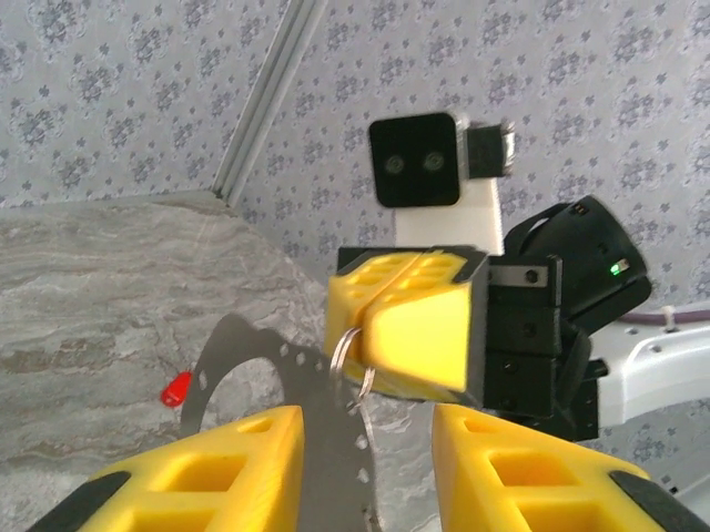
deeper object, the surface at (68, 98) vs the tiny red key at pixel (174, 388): the surface at (68, 98)
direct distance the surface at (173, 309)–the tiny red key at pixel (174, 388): 12.7 centimeters
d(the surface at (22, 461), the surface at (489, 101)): 70.7 centimeters
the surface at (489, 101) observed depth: 67.7 centimeters
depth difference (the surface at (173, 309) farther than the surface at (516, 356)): 35.9 centimeters
